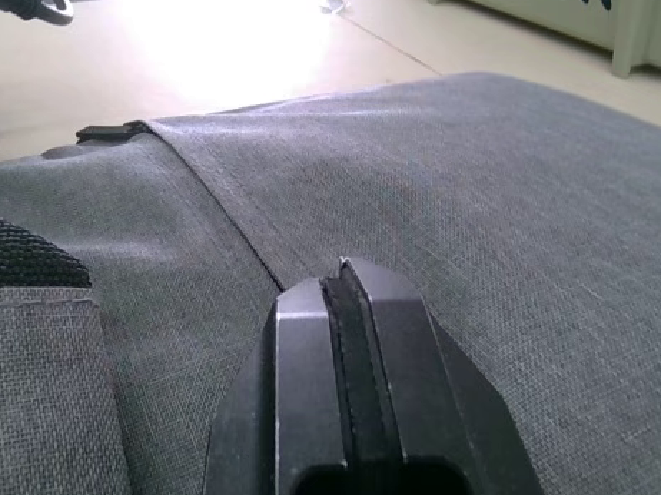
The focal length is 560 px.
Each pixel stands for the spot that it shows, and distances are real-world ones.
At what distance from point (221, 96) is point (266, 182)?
0.164 m

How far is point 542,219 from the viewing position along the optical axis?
139 mm

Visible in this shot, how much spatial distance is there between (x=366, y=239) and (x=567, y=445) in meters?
0.058

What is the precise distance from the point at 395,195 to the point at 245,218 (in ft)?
0.122

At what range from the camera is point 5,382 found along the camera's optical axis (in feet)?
0.266

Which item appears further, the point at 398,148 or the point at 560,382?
the point at 398,148

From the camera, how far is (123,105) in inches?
10.82

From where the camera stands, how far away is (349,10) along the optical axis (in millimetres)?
421

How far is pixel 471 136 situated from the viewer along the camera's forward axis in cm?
17.6

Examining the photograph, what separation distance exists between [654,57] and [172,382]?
35.9 centimetres

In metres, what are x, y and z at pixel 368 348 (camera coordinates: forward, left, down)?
(0.068, -0.004, 0.012)

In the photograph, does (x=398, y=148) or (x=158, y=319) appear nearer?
(x=158, y=319)

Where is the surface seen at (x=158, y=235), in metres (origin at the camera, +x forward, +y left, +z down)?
(0.130, 0.041, -0.003)

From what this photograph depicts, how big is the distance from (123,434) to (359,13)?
388 millimetres

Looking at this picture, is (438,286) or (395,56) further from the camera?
(395,56)

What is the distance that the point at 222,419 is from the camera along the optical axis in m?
0.065

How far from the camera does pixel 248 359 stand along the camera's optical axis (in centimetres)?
7.3

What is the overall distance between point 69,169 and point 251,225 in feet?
0.203

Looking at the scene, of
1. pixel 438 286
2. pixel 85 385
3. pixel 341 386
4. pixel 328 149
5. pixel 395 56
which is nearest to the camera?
pixel 341 386

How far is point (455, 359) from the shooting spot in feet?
0.230

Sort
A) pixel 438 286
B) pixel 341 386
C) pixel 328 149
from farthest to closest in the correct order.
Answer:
1. pixel 328 149
2. pixel 438 286
3. pixel 341 386

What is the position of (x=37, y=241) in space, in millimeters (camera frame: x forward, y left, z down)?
(102, 56, -1)

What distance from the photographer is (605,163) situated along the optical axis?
0.169 metres
